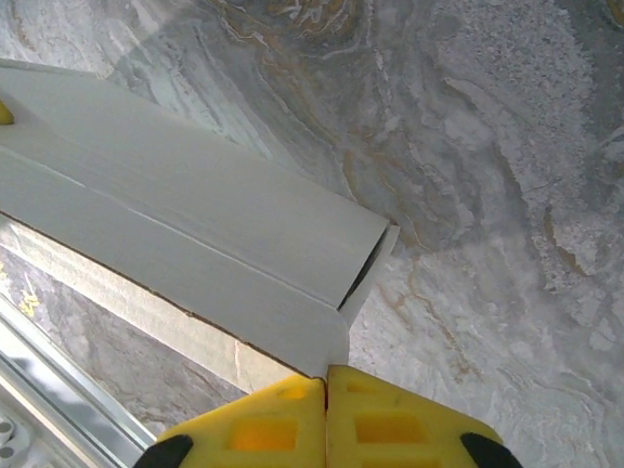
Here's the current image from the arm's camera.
**Question:** Camera-to-surface at column 232, row 249 range? Reply in plain English.
**Answer:** 12 cm from the camera.

**Question:** Depth reading at the surface at column 291, row 20? Reply in plain English.
**Answer:** It's 22 cm away.

**Question:** Is the surface at column 516, row 204 more than 30 cm from where the picture was taken? True or false?
**Answer:** False.

**Question:** The surface at column 449, row 76 and the surface at column 94, row 51: which of them is farther from the lens? Reply in plain English.
**Answer:** I'd go with the surface at column 94, row 51.

**Question:** what depth is the surface at column 361, row 7 at
Reply in plain English.
**Answer:** Its depth is about 21 cm.

**Question:** I want to know how far the surface at column 582, row 212 is from the camera. Reply in plain English.
**Answer:** The surface at column 582, row 212 sits about 20 cm away.

**Question:** How far is the surface at column 449, row 76 located from the surface at column 361, row 7? Reply in plain English.
**Answer:** I'd say 6 cm.

